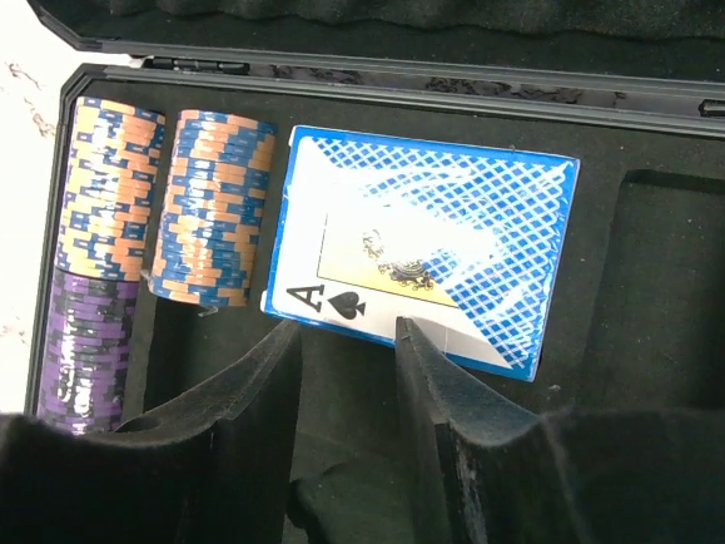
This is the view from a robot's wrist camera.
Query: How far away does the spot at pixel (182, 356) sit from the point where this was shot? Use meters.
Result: Roughly 0.213 meters.
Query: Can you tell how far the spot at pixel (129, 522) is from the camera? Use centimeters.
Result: 5.1 centimeters, roughly.
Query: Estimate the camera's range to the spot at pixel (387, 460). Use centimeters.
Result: It's 16.6 centimeters away.
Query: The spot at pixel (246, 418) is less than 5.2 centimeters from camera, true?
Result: no
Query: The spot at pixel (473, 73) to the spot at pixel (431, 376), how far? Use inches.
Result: Around 4.0 inches.
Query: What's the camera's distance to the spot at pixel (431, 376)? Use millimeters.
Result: Its depth is about 96 millimeters.
